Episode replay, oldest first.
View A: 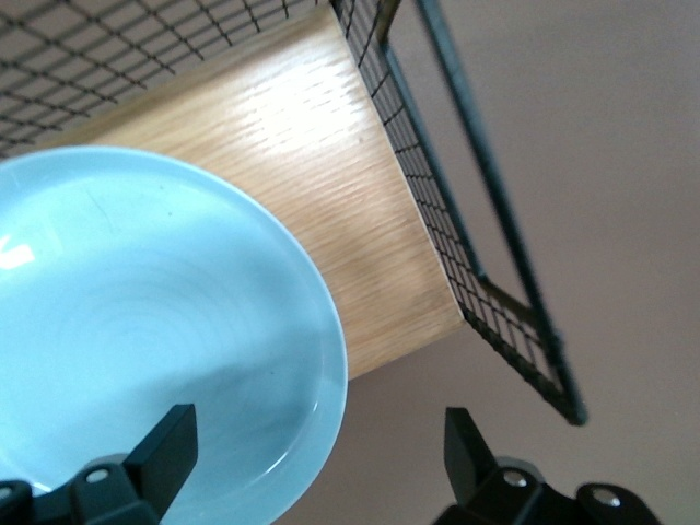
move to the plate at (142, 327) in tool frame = 8.4 centimeters left, then 2.8 centimeters up, then 3.1 centimeters forward
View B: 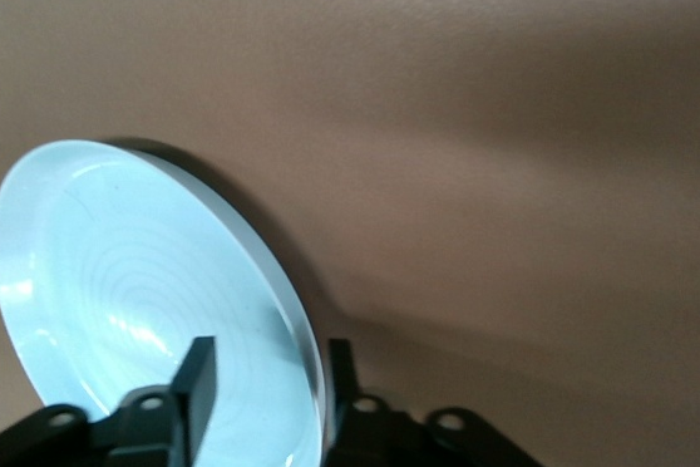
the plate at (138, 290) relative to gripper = 6.2 centimeters left, then 1.0 centimeters up, then 5.2 centimeters forward
